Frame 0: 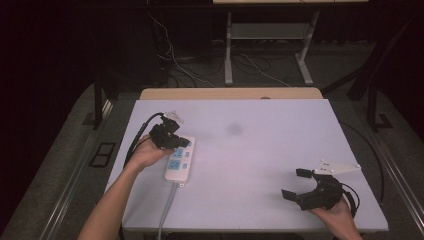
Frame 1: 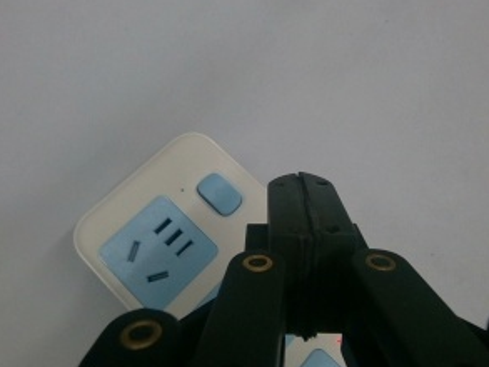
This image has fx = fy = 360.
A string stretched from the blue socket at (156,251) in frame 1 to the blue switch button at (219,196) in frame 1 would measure 33 millimeters.
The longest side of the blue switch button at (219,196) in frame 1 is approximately 19 millimeters.
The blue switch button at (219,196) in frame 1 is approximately 12 millimeters in width.
